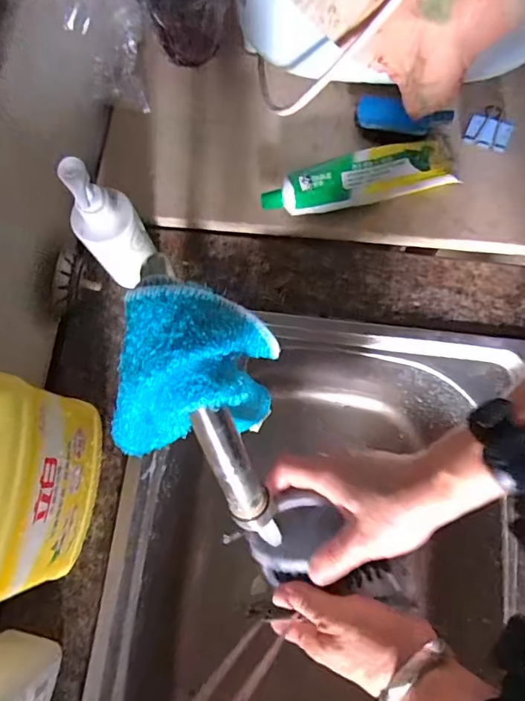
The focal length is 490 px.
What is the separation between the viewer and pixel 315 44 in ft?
1.444

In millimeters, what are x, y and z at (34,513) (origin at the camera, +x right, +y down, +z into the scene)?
(-151, 107, 323)

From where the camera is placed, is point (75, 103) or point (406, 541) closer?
point (406, 541)

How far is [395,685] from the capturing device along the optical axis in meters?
0.296

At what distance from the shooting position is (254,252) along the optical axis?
20.29 inches

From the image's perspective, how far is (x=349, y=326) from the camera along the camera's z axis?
0.483 meters

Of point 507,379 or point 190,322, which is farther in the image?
point 507,379

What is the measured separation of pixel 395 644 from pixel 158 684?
364 mm

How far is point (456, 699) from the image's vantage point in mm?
282

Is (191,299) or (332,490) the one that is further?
(332,490)

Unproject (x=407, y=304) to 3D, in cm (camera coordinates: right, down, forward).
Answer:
(14.6, -4.6, 49.2)

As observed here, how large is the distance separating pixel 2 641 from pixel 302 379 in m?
0.409

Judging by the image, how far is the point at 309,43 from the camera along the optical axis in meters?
0.444

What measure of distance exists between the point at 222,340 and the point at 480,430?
0.553 ft

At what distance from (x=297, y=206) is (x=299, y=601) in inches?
13.59

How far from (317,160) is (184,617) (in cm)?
56.1

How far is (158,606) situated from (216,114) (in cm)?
59.4

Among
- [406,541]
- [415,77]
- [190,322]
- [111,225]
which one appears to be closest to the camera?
[190,322]

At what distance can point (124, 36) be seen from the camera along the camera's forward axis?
47.9cm

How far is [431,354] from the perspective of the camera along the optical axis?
19.02 inches

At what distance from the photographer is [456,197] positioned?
0.497 m

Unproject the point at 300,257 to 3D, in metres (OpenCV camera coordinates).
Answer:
(0.040, -0.098, 0.516)

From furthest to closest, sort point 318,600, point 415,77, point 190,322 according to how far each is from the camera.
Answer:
point 415,77, point 318,600, point 190,322
